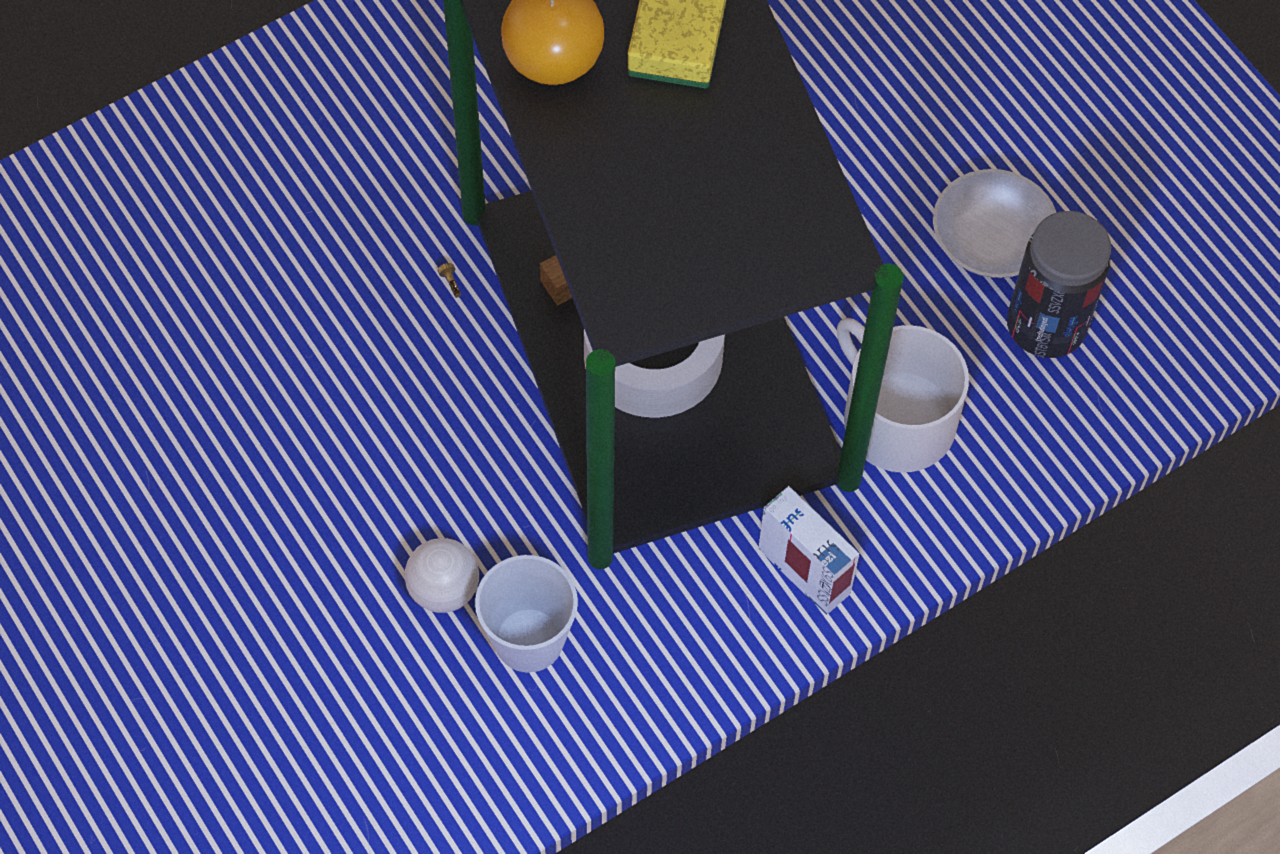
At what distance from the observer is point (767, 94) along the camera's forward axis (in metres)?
1.861

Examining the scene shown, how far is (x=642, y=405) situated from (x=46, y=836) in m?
0.559

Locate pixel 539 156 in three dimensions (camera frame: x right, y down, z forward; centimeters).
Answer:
(-7.0, -18.8, 183.6)

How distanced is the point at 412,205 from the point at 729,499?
0.377 m

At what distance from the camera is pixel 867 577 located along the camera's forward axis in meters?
2.053

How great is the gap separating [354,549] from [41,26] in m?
1.439

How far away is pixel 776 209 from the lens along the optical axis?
1819mm

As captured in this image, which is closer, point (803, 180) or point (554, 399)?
point (803, 180)

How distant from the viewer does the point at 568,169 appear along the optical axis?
183.1cm

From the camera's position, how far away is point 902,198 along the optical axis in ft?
7.239

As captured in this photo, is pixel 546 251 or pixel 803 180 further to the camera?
pixel 546 251

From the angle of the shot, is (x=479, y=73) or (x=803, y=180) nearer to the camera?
(x=803, y=180)

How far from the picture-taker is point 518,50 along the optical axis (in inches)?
71.62

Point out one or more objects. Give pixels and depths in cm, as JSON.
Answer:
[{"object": "ball", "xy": [442, 575], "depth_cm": 199.0}, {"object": "box", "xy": [808, 550], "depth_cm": 197.7}]

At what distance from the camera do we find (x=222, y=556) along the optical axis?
205.3cm

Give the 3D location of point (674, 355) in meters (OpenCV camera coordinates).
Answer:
(0.028, -0.057, 2.122)

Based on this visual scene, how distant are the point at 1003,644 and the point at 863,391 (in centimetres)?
104.8

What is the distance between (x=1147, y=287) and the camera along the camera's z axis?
2171mm
